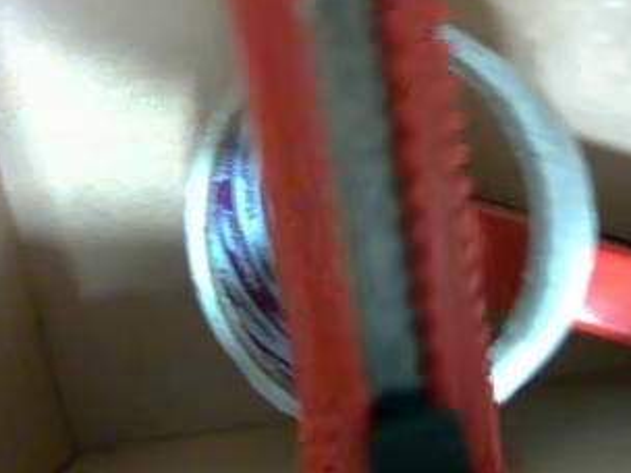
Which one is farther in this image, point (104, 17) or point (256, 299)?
point (104, 17)

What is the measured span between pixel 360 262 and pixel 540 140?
67mm

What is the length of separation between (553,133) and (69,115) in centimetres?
12.7

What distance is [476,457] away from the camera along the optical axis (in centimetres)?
8.1

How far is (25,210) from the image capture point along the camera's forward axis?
19.3 cm

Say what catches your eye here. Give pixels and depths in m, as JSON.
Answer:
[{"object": "red-and-grey serrated plastic cutter", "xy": [366, 223], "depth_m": 0.079}, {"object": "whitish tape roll", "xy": [553, 202], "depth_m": 0.128}]

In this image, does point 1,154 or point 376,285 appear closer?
point 376,285

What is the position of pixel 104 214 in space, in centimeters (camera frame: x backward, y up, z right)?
(-19.2, 0.6, -5.7)

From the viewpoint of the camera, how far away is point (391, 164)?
0.079 m

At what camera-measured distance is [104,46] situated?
7.34 inches

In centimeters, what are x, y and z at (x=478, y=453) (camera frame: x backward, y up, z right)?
(-8.1, -2.7, 2.0)

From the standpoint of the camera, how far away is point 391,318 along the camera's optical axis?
8.0cm

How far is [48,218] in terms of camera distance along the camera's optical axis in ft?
0.634

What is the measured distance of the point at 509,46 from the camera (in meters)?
0.174

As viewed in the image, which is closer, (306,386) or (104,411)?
(306,386)

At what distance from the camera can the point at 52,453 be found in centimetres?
18.8

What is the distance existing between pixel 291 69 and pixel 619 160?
12.7 cm

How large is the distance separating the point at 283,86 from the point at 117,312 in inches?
5.18
